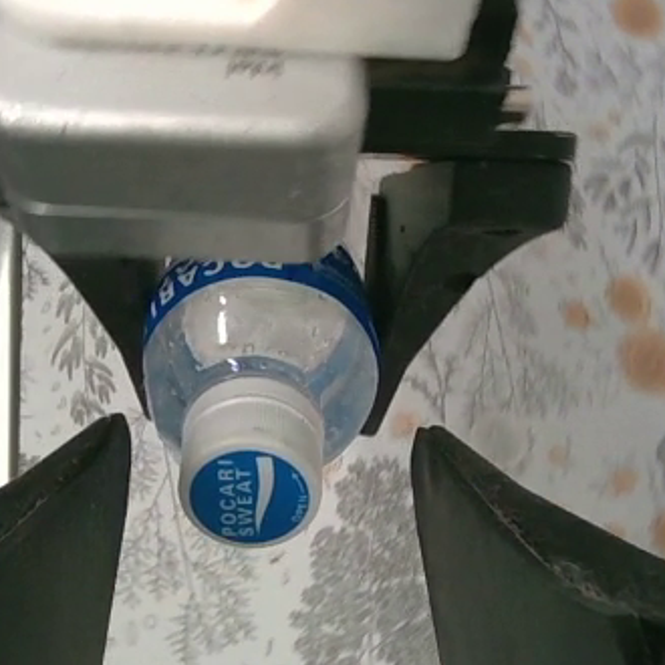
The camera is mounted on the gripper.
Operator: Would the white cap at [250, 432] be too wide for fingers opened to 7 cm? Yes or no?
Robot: No.
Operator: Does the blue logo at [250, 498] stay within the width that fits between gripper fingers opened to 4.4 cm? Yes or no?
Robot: Yes.
